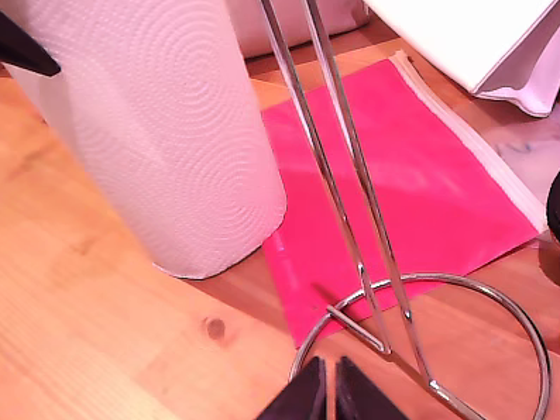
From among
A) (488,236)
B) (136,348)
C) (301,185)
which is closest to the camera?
(488,236)

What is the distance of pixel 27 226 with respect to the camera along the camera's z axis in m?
0.56

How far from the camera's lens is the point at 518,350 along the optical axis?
1.041ft

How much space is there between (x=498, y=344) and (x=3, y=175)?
504mm

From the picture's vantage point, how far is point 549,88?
432 mm

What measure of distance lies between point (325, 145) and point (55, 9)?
0.24 meters

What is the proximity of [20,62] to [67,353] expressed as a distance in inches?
7.92

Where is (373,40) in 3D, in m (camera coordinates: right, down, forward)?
(0.086, -0.157, 0.594)

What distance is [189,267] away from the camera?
1.413 ft

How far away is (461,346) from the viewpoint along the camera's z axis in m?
0.33

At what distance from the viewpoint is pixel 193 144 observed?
0.36 metres

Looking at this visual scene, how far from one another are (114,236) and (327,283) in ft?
0.64

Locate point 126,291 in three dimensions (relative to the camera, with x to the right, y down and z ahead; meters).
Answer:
(-0.108, 0.057, 0.454)

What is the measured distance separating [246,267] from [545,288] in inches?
7.54

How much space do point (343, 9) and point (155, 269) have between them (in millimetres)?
312

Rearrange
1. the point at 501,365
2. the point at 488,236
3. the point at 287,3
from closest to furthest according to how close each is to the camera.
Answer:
the point at 501,365 < the point at 488,236 < the point at 287,3

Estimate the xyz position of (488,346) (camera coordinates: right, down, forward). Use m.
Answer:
(0.109, 0.071, 0.325)

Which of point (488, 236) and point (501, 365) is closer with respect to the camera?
point (501, 365)

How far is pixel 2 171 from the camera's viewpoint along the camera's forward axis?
646 mm

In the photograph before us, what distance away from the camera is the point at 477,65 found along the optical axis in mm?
414

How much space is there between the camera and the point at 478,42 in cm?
42.3

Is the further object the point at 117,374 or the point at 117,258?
the point at 117,258

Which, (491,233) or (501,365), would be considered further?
(491,233)
